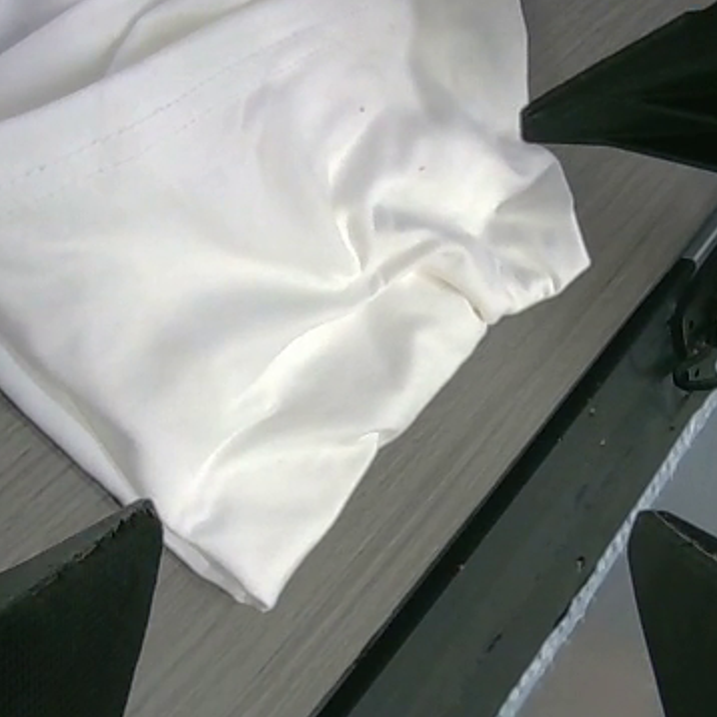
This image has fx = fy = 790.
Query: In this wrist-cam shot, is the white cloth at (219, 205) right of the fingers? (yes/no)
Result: no
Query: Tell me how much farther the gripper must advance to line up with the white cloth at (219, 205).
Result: 0.097 m
